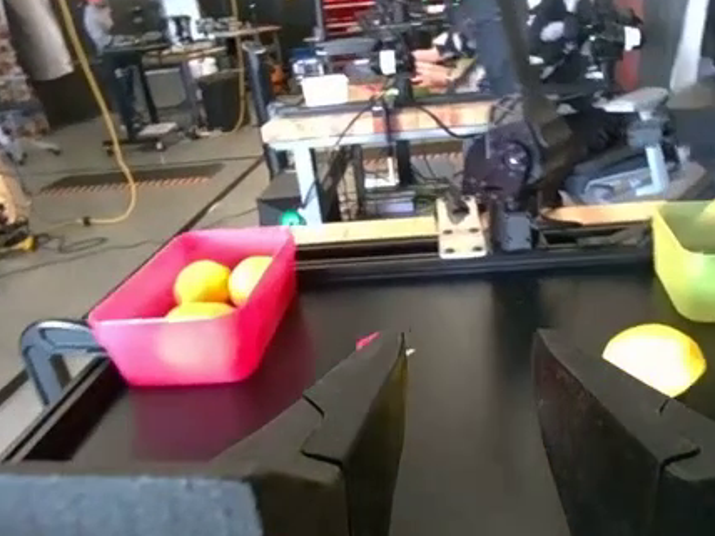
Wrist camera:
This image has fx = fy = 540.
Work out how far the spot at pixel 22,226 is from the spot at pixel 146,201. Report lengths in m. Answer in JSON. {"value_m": 0.722}
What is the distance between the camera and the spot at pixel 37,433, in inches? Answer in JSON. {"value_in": 16.2}
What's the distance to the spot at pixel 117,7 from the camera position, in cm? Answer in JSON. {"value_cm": 477.2}
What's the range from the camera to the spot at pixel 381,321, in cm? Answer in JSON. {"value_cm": 51.0}
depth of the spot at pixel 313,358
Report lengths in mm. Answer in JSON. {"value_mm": 473}
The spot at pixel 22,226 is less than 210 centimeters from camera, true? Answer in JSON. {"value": false}
